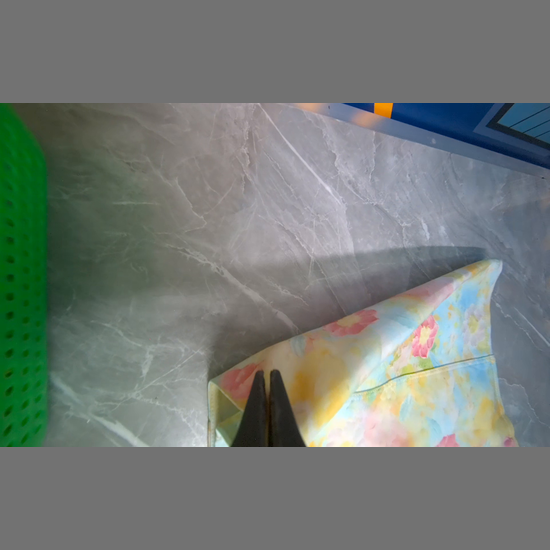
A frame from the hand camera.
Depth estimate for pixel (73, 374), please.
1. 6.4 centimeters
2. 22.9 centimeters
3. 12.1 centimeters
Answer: 3
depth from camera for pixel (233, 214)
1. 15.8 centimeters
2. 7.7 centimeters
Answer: 1
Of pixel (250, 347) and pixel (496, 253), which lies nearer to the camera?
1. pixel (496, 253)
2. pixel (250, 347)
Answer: 2
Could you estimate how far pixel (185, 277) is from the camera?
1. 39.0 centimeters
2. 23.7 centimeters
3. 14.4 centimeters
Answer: 3
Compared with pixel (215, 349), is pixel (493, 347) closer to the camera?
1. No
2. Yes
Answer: 1
